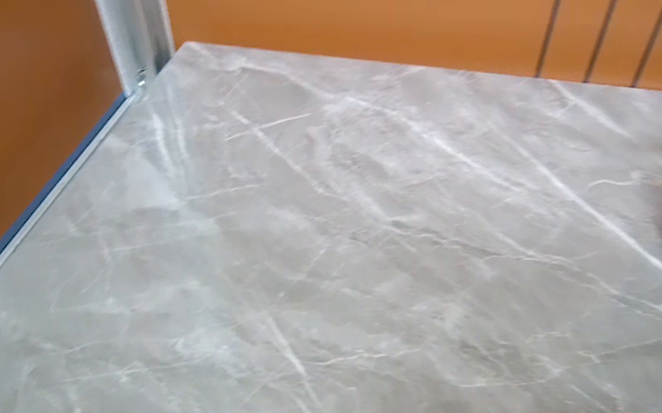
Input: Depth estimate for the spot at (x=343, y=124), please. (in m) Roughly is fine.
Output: 0.41 metres
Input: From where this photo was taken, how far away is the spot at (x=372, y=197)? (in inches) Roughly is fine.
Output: 14 inches
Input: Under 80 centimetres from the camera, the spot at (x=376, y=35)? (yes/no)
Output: yes
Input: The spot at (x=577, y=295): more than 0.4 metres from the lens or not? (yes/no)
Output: no
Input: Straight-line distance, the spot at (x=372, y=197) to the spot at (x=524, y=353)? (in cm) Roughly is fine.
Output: 13 centimetres
